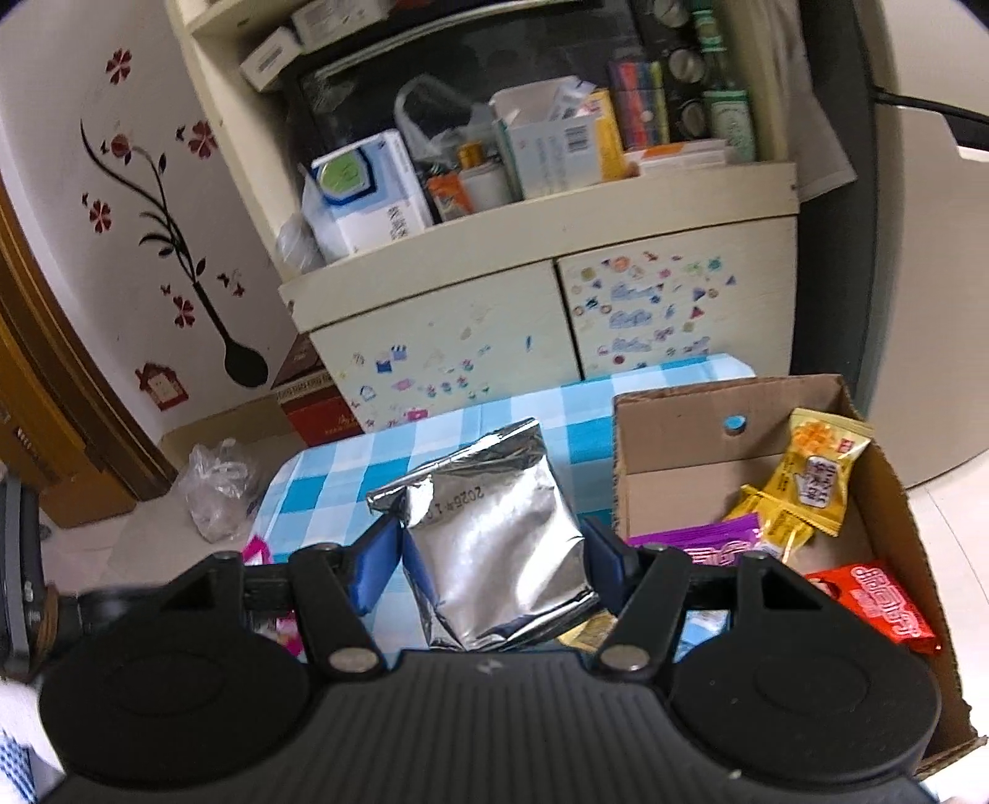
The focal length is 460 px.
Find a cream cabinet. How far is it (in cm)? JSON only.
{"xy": [557, 310], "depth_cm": 43.3}
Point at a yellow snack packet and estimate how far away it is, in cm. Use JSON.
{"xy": [816, 477], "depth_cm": 25.1}
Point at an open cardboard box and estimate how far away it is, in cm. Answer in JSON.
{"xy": [674, 433], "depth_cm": 32.6}
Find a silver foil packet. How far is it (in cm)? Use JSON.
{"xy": [495, 545], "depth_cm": 12.3}
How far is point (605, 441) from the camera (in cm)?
40.6
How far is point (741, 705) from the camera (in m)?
0.042
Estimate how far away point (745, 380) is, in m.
0.296
